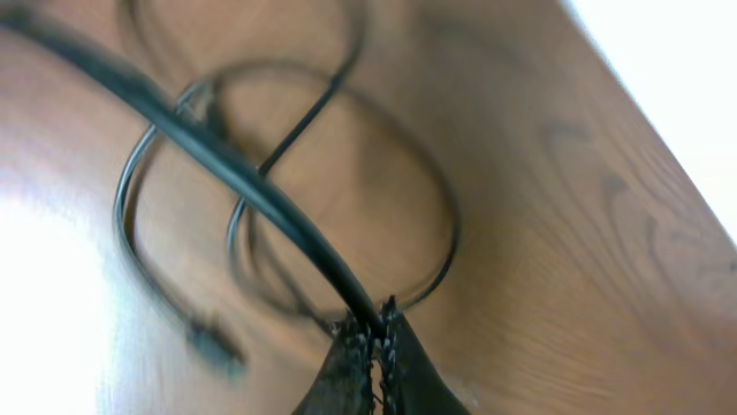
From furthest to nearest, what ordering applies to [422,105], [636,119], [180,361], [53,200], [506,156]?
[636,119]
[506,156]
[422,105]
[180,361]
[53,200]

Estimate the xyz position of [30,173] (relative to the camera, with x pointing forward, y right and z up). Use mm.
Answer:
(187, -169, 16)

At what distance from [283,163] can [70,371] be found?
0.17 meters

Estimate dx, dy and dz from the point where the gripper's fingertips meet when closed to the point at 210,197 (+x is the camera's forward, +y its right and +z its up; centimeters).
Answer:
(12.5, -9.1, 4.0)

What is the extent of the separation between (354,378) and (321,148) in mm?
189

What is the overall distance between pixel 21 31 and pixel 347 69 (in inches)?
6.55

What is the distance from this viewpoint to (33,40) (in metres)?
0.18

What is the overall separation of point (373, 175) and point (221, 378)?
16.4 centimetres

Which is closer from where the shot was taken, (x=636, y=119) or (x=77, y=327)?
(x=77, y=327)

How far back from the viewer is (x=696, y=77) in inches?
11.44

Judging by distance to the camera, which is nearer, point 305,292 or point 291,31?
point 291,31

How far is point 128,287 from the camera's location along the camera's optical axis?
209 millimetres

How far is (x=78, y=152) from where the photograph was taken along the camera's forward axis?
193 mm

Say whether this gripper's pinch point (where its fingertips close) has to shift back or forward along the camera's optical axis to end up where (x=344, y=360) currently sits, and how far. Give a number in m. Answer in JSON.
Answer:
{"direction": "back", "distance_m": 0.023}

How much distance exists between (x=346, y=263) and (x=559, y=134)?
0.695 ft

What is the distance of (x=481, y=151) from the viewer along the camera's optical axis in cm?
28.8

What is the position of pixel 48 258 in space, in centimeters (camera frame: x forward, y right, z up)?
(19.4, -16.6, -2.8)

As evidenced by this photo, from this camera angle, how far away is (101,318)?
0.21m

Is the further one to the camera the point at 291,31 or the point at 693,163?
the point at 693,163

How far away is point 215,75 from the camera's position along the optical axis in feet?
0.70

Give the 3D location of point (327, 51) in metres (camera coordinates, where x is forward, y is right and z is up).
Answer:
(0.235, -0.024, 0.097)

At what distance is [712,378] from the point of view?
0.45 m

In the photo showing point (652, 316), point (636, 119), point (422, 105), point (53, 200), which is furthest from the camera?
point (652, 316)

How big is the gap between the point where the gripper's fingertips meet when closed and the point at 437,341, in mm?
219

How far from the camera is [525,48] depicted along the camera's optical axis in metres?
0.29

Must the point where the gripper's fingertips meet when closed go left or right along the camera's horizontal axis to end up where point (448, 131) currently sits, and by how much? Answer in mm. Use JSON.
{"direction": "right", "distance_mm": 62}

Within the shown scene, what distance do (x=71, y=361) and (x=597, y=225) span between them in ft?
1.34
